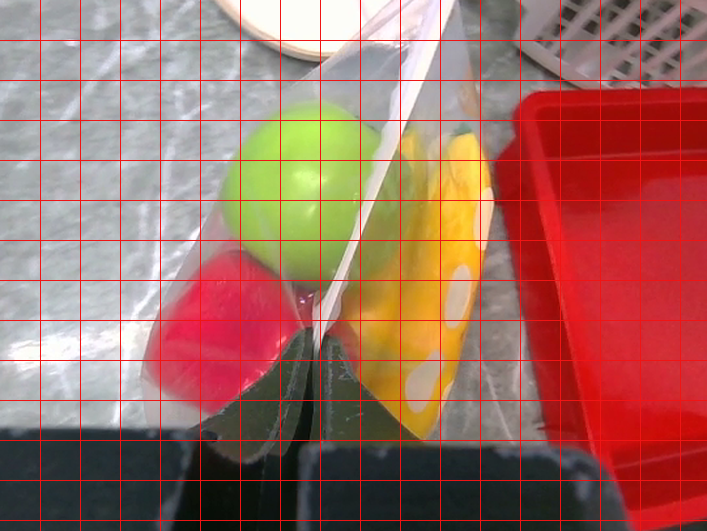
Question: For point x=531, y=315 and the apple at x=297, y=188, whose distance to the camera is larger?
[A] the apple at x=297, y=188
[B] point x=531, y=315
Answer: B

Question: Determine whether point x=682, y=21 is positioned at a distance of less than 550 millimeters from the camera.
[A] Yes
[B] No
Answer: A

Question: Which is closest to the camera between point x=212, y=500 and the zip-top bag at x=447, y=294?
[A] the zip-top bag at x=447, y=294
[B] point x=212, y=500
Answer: B

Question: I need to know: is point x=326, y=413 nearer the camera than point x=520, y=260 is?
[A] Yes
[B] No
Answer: A

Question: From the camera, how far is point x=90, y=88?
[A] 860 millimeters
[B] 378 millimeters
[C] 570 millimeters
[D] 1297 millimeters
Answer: B

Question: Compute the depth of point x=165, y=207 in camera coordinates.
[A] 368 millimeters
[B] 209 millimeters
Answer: A

